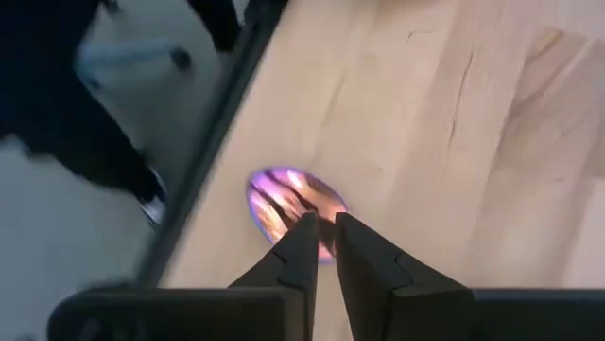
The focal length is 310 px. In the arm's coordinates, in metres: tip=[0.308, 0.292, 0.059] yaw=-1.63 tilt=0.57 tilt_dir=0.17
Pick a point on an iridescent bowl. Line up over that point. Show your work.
Iridescent bowl: at (293, 201)
Going straight down, the gripper lands at: (336, 227)
Offset right in the image ≈ -0.022 m
Offset up in the image ≈ 0.013 m
Image right, in the arm's axes = (cos(yaw), sin(yaw)) = (cos(-1.63), sin(-1.63)) = (-0.059, -0.998)
Image up, in the arm's axes = (-sin(yaw), cos(yaw)) = (0.998, -0.059)
Move = offset right × image right + offset up × image up = -0.022 × (-0.059, -0.998) + 0.013 × (0.998, -0.059) = (0.014, 0.021) m
Target = tip + move = (0.308, 0.292) + (0.014, 0.021) = (0.322, 0.313) m
Distance to move = √(0.014² + 0.021²) = 0.025 m
Lined up already (within 0.02 m)? 0.025 ≥ 0.02, so no
